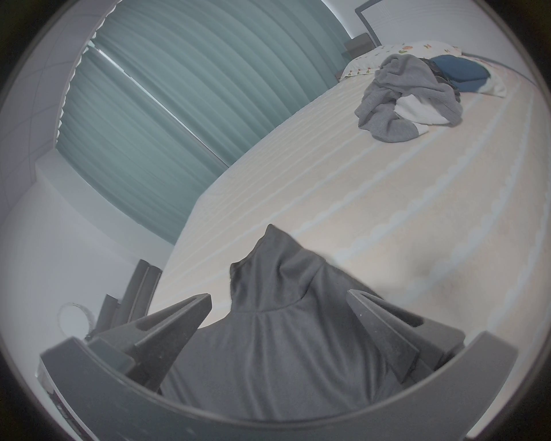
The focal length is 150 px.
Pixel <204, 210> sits 83.7 centimetres from the camera.
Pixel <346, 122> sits 35.8 centimetres from the camera.
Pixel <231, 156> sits 132.3 centimetres from the camera.
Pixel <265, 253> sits 24.6 centimetres from the camera.
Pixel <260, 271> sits 23.0 centimetres from the camera.
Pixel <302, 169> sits 35.9 centimetres from the camera.
